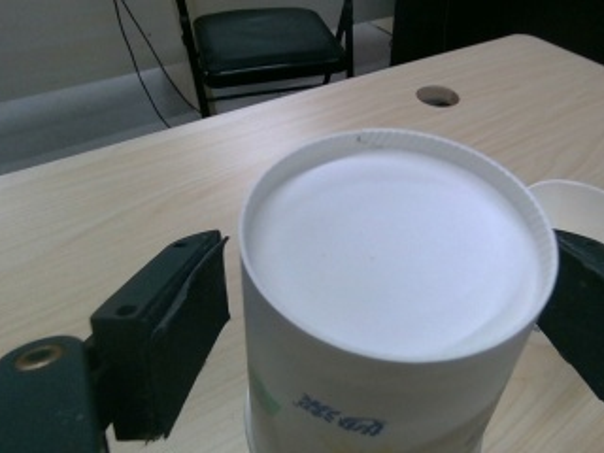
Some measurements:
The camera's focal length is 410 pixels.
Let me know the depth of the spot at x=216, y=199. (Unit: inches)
13.3 inches

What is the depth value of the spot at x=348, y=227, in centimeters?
7.9 centimeters

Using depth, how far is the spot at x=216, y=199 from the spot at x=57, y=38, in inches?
44.7 inches

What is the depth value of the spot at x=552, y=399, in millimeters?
215 millimeters

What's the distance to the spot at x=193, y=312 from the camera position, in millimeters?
78 millimeters

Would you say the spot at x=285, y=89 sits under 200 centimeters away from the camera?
yep

